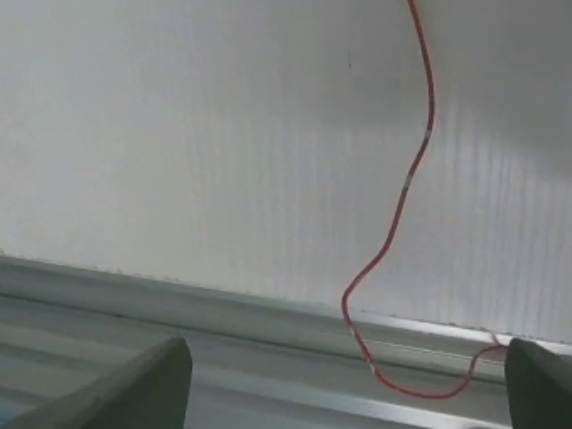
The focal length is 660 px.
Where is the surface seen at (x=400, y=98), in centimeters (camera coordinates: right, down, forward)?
(3.3, -3.3, 19.0)

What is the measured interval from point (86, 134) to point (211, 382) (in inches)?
4.33

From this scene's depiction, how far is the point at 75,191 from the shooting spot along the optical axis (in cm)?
25.3

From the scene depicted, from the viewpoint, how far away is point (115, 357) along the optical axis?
0.288 m

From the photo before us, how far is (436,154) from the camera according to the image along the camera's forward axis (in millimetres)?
194

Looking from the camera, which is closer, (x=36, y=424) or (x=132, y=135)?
(x=36, y=424)

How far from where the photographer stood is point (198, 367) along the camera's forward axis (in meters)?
0.272

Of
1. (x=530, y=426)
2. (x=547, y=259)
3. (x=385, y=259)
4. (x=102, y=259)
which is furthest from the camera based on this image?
(x=102, y=259)

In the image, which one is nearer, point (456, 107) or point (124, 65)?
point (456, 107)

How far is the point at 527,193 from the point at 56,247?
0.182 metres

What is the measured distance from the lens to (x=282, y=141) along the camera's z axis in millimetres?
211

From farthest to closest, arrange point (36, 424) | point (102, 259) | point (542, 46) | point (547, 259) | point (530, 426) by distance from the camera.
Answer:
point (102, 259) → point (547, 259) → point (542, 46) → point (530, 426) → point (36, 424)

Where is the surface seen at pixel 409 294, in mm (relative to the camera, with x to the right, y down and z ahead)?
(42, 27, 220)

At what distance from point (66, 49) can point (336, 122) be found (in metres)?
0.092

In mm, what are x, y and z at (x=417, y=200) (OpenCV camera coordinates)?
(41, -4, 203)

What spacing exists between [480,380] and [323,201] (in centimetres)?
8.6

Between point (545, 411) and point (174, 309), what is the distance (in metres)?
0.177

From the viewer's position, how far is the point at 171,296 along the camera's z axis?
0.262 m

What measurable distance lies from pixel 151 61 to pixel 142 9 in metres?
0.016

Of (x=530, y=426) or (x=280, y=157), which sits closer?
(x=530, y=426)

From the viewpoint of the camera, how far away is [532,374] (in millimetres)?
122

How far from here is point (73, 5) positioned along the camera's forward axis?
21.6 cm

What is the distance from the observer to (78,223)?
10.26 inches
